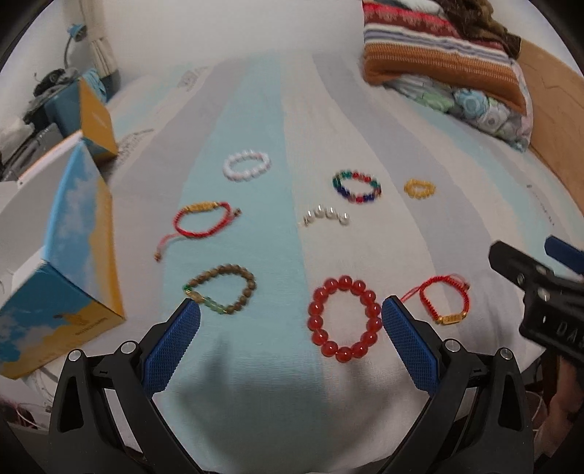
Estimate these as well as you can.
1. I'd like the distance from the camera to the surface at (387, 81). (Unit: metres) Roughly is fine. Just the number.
0.65
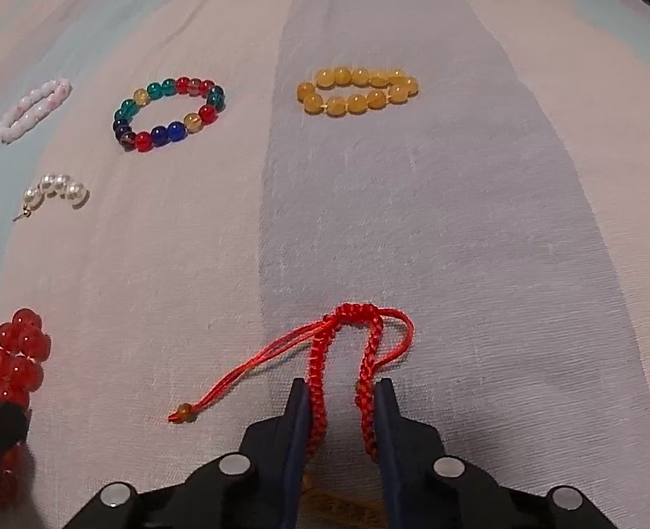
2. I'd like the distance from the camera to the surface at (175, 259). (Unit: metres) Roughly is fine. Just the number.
0.15
